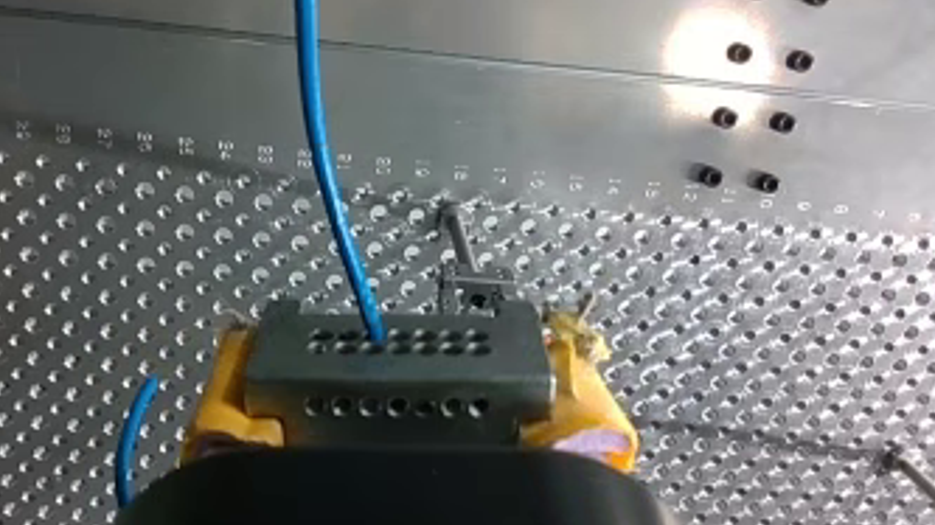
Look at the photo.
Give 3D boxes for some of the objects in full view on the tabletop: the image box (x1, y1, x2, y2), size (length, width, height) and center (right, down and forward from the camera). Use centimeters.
1. metal rod: [441, 202, 477, 272], [1.3, 1.1, 6.1], [-0.5, -1.5, 41.2] cm

